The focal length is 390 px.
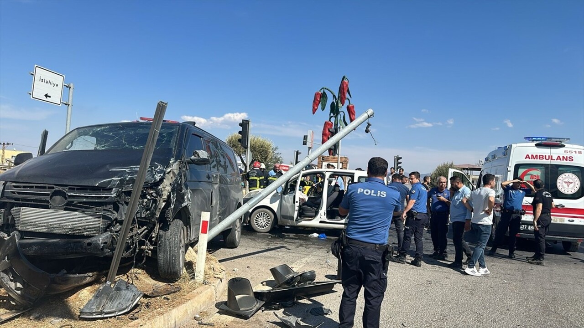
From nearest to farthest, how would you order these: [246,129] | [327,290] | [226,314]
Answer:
[226,314]
[327,290]
[246,129]

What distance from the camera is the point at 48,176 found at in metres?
4.03

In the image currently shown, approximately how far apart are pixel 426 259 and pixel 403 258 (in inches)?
33.2

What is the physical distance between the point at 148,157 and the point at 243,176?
5710mm

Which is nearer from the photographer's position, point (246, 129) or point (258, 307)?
point (258, 307)

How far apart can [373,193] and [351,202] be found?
23 cm

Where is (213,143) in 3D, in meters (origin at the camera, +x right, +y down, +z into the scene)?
(-1.36, -0.36, 6.84)

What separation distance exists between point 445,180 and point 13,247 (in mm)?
7393

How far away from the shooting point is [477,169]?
22.3 m

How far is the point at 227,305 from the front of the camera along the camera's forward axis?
450cm

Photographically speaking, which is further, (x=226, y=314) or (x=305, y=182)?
(x=305, y=182)

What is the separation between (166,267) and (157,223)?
0.53 meters

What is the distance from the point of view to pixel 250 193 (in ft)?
37.7

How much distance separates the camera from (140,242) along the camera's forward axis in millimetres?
4219

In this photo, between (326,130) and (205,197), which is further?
(326,130)

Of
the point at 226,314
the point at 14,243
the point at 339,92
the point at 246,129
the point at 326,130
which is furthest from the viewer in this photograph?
the point at 339,92

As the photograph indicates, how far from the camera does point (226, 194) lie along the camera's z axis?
270 inches

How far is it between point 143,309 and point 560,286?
6.48m

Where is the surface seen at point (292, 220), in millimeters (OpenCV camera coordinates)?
(6, 1425, 9977)

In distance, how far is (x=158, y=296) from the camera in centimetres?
426

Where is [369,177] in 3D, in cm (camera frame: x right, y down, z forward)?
(81, 15, 415)

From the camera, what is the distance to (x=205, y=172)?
5695 mm

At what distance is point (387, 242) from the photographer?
13.0 ft
